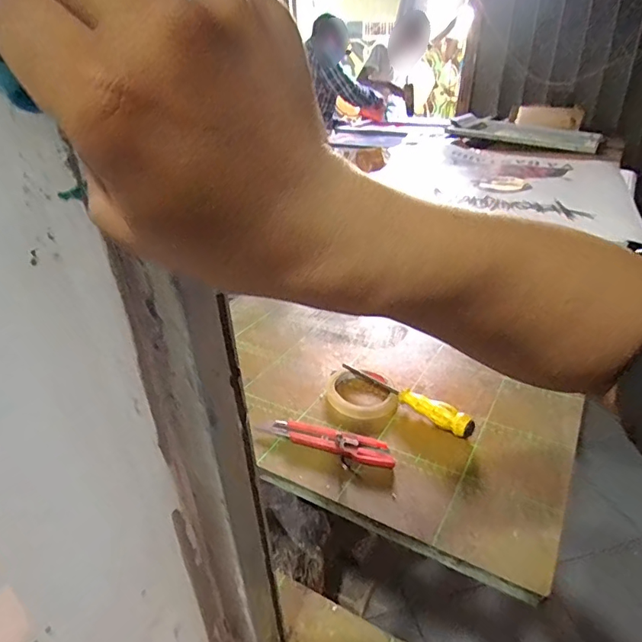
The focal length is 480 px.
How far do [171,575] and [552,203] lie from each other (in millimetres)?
1434

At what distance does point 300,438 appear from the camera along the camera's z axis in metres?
0.552

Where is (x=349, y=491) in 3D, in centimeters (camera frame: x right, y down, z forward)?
(2.9, 17.5, 49.4)

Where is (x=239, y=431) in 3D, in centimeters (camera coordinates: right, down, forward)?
(-4.4, 6.0, 26.1)

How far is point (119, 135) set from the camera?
0.105 meters

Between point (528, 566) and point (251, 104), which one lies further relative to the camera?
point (528, 566)

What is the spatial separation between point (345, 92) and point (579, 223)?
69.17 inches

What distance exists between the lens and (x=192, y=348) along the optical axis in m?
0.213

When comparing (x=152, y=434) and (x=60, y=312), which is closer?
(x=60, y=312)

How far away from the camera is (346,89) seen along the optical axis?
104.65 inches

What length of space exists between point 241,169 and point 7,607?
171 mm

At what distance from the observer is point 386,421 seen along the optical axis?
1.945ft

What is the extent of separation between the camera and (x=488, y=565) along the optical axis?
42.2 centimetres

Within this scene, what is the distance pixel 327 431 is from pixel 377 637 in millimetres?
222

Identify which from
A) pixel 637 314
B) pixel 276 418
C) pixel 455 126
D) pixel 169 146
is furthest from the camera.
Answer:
pixel 455 126

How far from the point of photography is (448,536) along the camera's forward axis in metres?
0.446

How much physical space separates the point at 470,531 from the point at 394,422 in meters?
0.164

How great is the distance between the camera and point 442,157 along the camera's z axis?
198.7 centimetres

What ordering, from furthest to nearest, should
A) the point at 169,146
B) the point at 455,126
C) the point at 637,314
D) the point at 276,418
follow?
the point at 455,126 → the point at 276,418 → the point at 637,314 → the point at 169,146

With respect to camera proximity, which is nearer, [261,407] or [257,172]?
[257,172]

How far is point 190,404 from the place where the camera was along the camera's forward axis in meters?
0.230

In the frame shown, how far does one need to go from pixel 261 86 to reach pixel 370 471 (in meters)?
0.454

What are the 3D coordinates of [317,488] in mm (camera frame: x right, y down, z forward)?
(-4, 174, 499)
